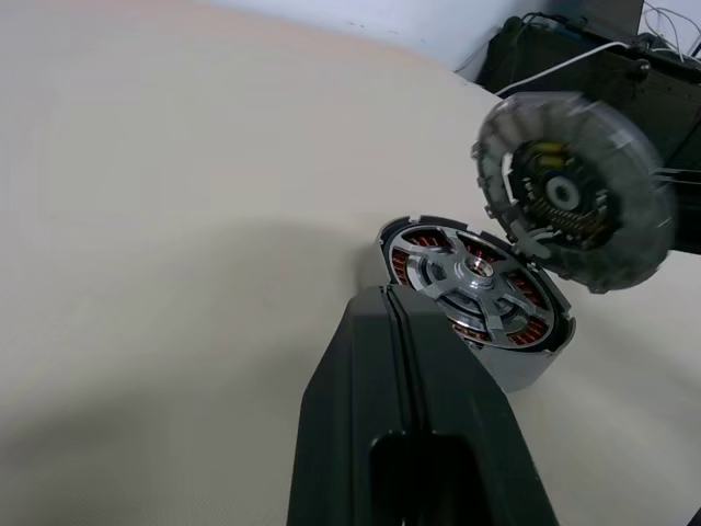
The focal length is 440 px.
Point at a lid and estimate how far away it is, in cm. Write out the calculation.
Pixel: (565, 167)
Opposite edges: (482, 125), (670, 247)
Size in the image = sqrt((670 - 482)**2 + (247 - 125)**2) = 224 px
True size ~ 8.5 cm
Distance from the camera = focal length * true size / size in the image = 440 * 8.5 / 224 = 16.7 cm
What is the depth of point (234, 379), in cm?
14.3
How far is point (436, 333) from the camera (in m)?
0.074
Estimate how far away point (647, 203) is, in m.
0.142
